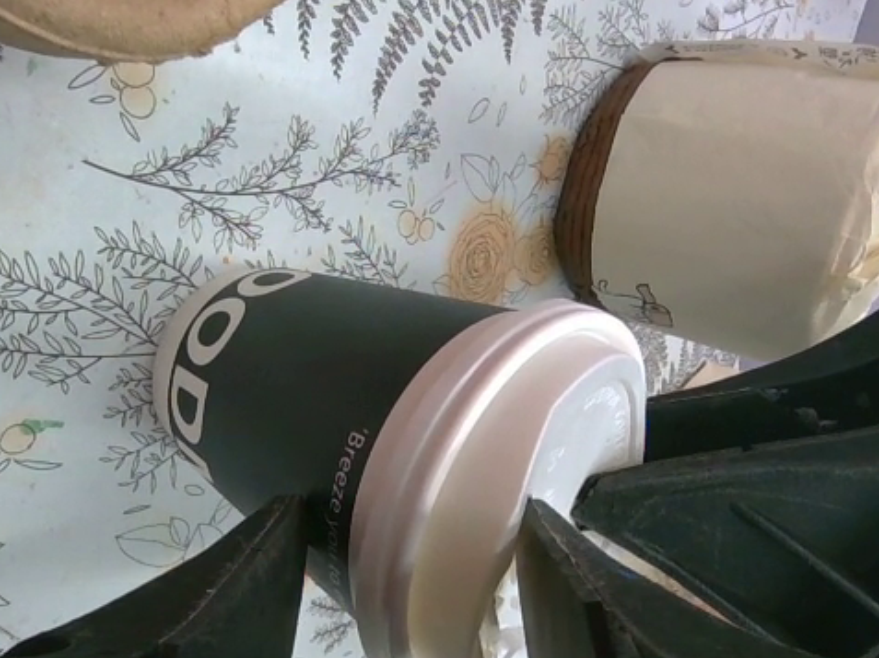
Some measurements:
what's the side-to-side gap from the fingers to the brown pulp cup carrier seen at [104, 19]
A) right 41 mm
B) left 41 mm
Answer: B)
How far must I push the gripper forward so the fingertips line up with the brown pulp cup carrier seen at [104, 19]?
A) 12 mm
B) 87 mm
C) 23 mm
D) 45 mm
Answer: C)
